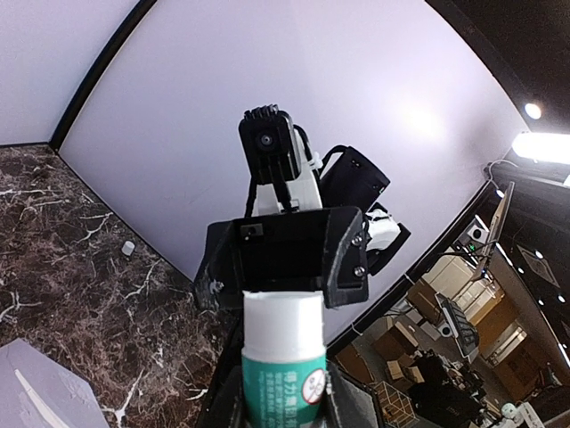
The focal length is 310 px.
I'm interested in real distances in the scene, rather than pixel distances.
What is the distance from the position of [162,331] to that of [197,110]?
0.51 meters

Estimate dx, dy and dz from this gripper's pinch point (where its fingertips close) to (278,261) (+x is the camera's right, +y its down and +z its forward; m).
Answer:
(-0.002, -0.020, 0.128)

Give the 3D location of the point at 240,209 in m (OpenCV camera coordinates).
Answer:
(-0.090, -0.015, 0.753)

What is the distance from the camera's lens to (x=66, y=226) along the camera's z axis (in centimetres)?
53.2

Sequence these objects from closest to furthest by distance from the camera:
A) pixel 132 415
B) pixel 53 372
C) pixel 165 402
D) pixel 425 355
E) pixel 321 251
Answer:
pixel 321 251, pixel 53 372, pixel 132 415, pixel 165 402, pixel 425 355

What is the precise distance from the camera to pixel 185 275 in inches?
31.66

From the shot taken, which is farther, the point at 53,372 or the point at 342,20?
the point at 342,20

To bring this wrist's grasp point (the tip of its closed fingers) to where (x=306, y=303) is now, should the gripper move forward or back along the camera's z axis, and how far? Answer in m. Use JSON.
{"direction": "back", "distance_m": 0.018}

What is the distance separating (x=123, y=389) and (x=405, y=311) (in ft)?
2.26

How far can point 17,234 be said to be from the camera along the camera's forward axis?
410 mm

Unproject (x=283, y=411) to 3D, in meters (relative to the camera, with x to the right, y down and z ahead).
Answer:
(0.002, 0.050, 0.067)

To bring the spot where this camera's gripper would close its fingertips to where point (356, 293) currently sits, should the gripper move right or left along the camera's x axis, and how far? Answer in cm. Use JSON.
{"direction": "right", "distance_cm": 4.6}

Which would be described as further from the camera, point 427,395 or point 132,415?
point 427,395

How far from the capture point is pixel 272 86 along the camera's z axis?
680 millimetres

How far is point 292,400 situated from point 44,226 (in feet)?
2.02

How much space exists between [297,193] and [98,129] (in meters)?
0.77

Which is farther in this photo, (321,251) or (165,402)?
(165,402)

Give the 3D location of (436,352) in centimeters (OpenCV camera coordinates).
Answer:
(200.9, 172.6, 322.8)

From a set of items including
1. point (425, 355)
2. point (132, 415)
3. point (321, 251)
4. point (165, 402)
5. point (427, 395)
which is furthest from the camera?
point (425, 355)

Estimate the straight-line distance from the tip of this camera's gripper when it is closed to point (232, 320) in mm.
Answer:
671

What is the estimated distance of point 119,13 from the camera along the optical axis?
60.5cm

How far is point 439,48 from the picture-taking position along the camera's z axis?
2.022 feet

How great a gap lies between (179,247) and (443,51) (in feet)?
2.82

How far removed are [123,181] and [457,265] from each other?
499.9cm

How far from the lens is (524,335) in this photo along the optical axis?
12.769 feet

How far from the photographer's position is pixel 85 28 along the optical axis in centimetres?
54.5

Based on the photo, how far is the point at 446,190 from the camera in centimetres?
69.9
